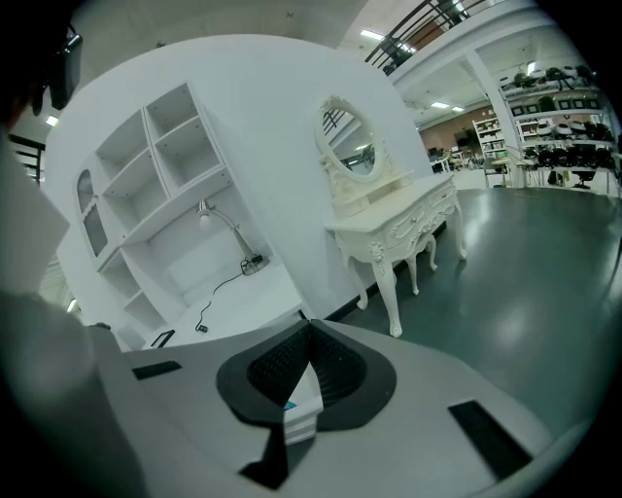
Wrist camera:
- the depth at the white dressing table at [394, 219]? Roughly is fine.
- ~60 centimeters
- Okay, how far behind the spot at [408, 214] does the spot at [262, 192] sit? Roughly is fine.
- ~18 centimeters
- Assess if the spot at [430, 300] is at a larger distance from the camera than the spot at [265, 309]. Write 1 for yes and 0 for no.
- 1
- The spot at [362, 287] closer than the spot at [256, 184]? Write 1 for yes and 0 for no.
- 0
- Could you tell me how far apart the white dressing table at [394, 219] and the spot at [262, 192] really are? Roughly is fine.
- ~71 centimeters
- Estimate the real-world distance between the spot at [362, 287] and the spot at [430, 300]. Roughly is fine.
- ~53 centimeters
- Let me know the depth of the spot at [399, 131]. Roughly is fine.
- ~104 centimeters
